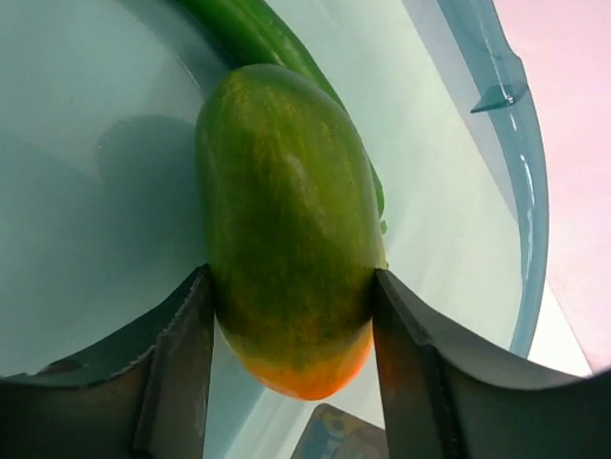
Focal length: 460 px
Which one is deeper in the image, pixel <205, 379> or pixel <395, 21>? pixel <395, 21>
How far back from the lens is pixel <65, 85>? 14.0cm
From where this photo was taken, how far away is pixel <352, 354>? 13.6cm
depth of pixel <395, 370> 10.2cm
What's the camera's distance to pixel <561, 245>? 34.9cm
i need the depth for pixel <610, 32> 20.9cm
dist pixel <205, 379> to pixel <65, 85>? 9.8cm
